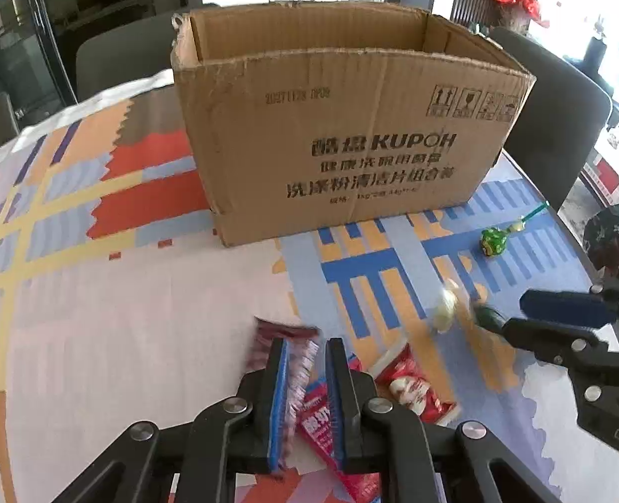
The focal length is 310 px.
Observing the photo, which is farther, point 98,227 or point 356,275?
point 98,227

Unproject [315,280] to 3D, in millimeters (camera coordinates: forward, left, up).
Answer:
(224, -5, -22)

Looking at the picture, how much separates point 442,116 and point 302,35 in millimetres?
154

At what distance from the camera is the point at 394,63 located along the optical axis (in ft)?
0.434

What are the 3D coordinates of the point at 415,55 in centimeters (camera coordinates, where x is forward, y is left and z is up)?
(12.9, -5.5, 10.3)

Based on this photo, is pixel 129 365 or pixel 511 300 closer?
pixel 129 365

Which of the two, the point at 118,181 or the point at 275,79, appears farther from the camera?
the point at 118,181

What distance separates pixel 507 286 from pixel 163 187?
33.5cm

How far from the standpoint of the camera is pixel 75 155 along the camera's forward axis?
328 millimetres

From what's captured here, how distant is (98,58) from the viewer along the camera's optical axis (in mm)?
468

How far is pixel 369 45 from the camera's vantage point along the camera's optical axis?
248 millimetres

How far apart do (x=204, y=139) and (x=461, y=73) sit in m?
0.149

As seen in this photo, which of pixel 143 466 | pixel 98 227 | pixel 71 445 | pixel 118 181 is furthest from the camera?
pixel 118 181

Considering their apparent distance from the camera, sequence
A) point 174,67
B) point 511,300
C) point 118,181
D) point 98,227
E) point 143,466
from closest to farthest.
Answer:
point 143,466
point 174,67
point 511,300
point 98,227
point 118,181

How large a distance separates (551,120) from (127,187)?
0.781m

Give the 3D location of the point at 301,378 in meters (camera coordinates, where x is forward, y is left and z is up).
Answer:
(0.168, 0.005, -0.074)

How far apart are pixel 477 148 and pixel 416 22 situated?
6.05 inches

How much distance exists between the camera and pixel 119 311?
0.666 ft

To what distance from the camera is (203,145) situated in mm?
150

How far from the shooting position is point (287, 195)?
20.3cm

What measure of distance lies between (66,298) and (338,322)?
0.773 ft

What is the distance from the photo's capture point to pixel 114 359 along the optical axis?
18.2 centimetres

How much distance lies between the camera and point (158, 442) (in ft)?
0.187
